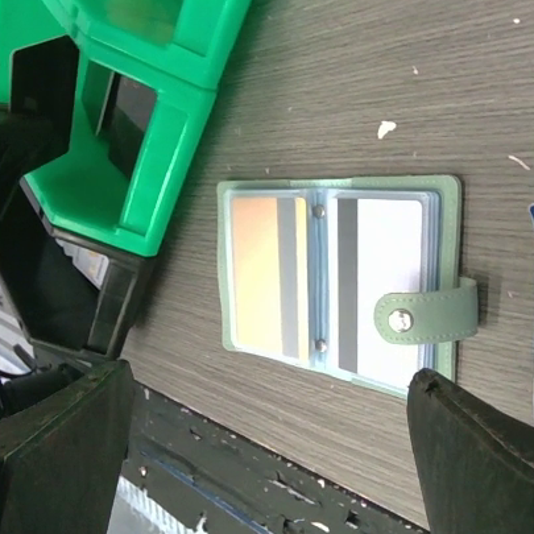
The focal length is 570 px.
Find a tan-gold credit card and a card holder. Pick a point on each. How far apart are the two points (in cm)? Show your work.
Tan-gold credit card: pixel (268, 245), depth ≈ 30.5 cm
Card holder: pixel (346, 301), depth ≈ 27.8 cm
Gap in the image plane ≈ 4.9 cm
Depth gap = 30.5 − 27.8 = 2.7 cm
Straight-line distance = √(gap in the image plane² + depth gap²) = √(4.9² + 2.7²) = 5.6 cm
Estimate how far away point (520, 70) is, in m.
0.207
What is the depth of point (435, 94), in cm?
23.4
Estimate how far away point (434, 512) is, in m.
0.123
